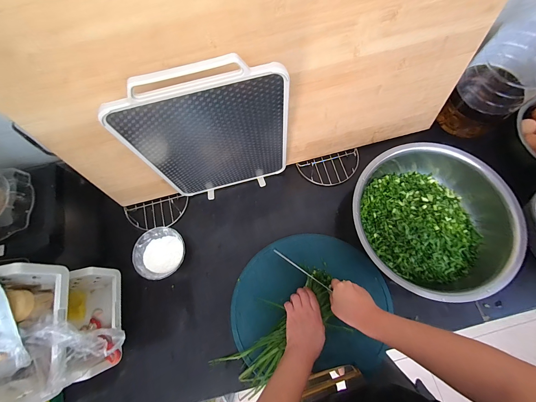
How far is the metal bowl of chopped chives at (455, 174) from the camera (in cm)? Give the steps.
Edge pixels: (353, 221), (526, 223)
True size ≈ 39.6 cm
Size in the image = √((526 − 353)² + (223 − 221)²) = 173 px
Focal length ≈ 250 px
Depth = focal length × true size / size in the image = 250 × 39.6 / 173 = 57.2 cm
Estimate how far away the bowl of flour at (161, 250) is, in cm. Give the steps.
Edge pixels: (158, 227), (158, 280)
True size ≈ 13.1 cm
Size in the image = 280 − 227 = 53 px
Depth = focal length × true size / size in the image = 250 × 13.1 / 53 = 61.8 cm
